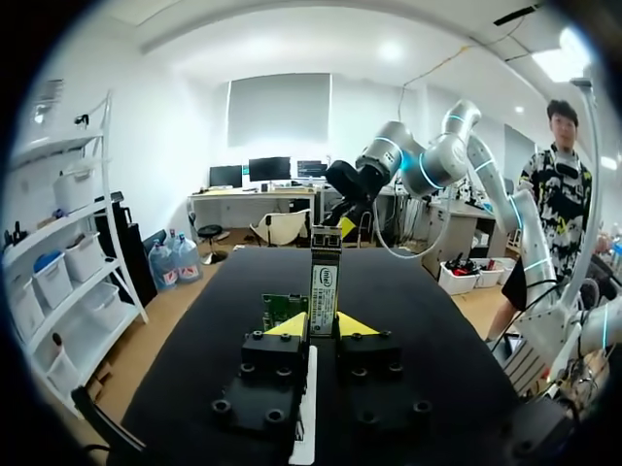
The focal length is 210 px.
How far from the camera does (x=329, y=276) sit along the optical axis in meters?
0.123

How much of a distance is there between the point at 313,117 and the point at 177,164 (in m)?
2.039

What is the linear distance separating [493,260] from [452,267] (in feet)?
1.912

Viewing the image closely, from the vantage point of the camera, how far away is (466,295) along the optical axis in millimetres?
1573

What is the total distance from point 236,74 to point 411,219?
11.677 ft

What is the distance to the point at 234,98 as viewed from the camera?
8.401ft

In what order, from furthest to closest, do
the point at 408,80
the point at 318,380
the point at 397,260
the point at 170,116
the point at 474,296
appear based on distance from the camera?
the point at 408,80 → the point at 170,116 → the point at 474,296 → the point at 397,260 → the point at 318,380

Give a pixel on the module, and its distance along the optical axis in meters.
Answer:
(325,288), 0.123 meters

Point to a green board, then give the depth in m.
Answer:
[283, 310], 0.263 m

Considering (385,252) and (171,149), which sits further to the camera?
(171,149)

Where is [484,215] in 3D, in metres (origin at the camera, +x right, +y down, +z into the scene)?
(1.777, -0.243, 1.684)

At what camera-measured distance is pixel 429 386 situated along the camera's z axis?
23.8 cm

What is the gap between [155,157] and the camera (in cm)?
164.0

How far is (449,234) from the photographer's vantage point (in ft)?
5.600

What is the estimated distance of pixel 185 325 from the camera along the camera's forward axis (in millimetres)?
353

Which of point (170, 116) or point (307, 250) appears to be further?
point (170, 116)

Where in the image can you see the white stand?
(308,402)

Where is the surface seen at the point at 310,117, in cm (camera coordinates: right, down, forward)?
(-14.8, -178.3, 268.0)

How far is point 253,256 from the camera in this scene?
0.704 m

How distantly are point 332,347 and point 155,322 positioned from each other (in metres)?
1.609
